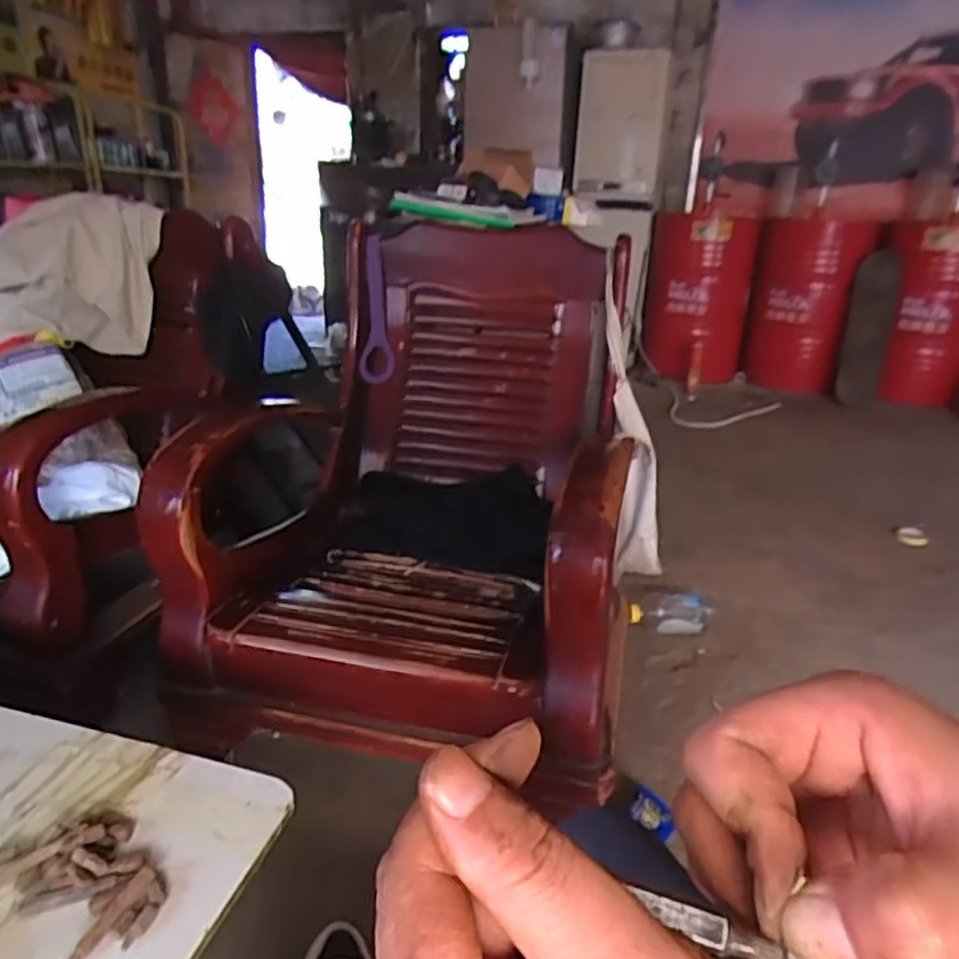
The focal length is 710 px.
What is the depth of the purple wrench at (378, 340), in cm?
155.4
